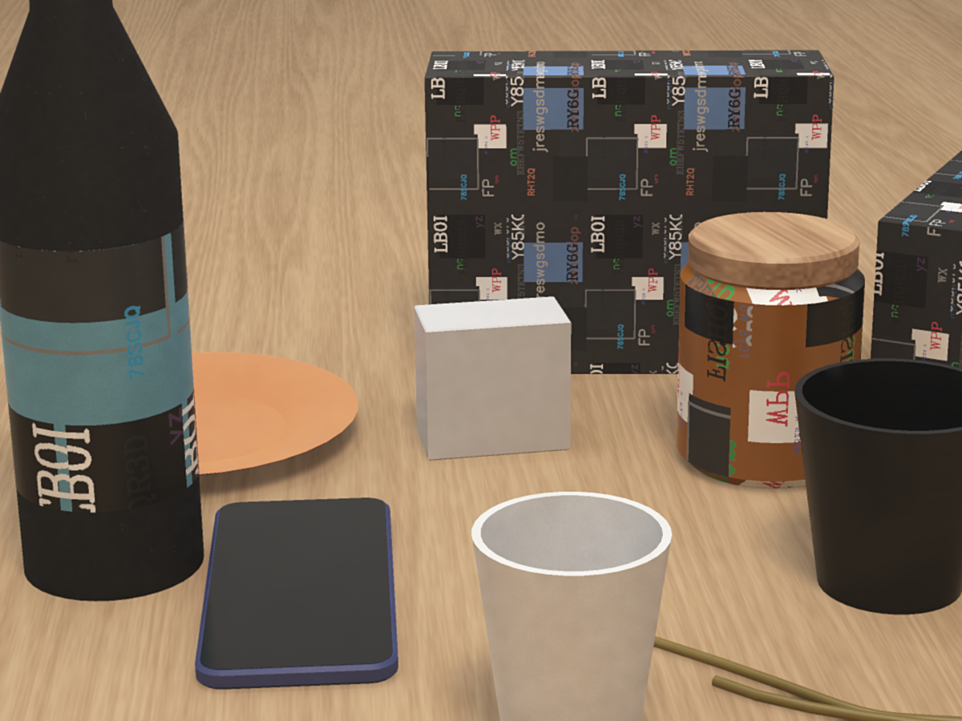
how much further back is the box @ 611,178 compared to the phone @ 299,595 22.3 cm
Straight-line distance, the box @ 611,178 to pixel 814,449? 27.7 cm
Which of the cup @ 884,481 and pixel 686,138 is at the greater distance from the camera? Pixel 686,138
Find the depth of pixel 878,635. 82.1 cm
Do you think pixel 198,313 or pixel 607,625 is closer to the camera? Pixel 607,625
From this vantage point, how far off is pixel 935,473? 80.6 cm
